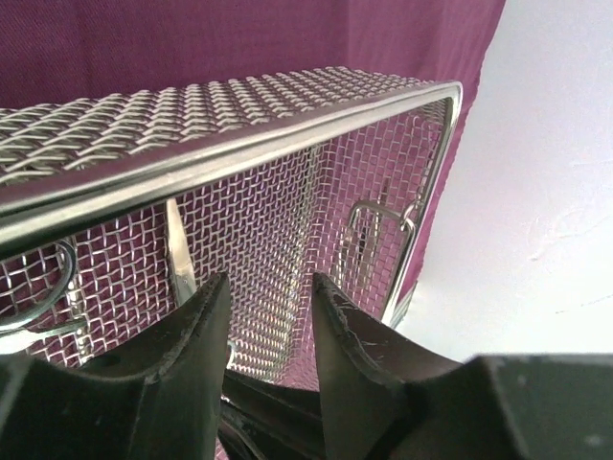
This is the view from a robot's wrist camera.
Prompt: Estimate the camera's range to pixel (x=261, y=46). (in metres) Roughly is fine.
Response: 0.17 metres

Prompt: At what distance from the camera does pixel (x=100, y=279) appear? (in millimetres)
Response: 137 millimetres

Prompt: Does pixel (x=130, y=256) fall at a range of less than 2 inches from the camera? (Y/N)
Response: N

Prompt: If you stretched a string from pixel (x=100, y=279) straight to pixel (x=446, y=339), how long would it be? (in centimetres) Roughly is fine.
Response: 82 centimetres

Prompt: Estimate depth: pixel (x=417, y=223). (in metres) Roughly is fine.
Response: 0.24 metres

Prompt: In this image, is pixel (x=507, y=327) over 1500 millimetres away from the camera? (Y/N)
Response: N

